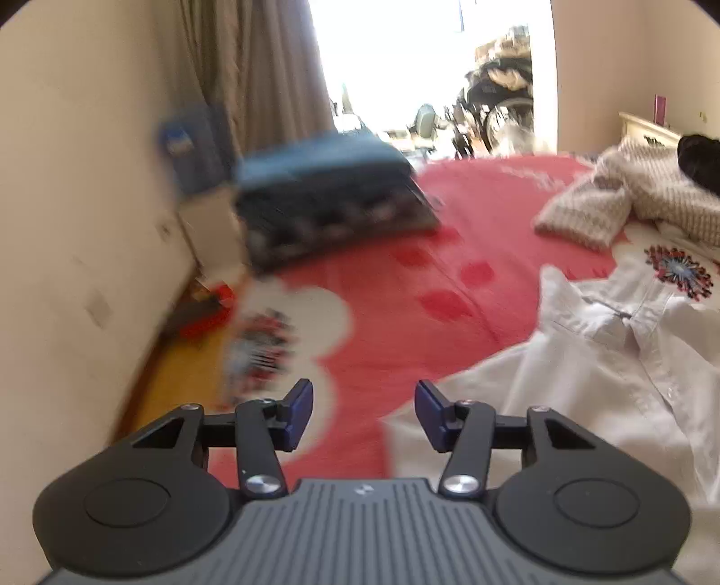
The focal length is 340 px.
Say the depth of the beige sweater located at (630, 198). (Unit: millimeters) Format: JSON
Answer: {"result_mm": 401}
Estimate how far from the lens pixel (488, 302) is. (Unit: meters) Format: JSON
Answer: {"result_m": 0.330}
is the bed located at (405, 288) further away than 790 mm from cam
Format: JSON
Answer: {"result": false}
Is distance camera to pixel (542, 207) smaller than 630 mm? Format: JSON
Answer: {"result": true}
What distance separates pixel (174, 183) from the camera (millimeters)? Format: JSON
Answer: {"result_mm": 1251}
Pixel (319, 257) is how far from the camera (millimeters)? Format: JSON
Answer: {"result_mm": 435}
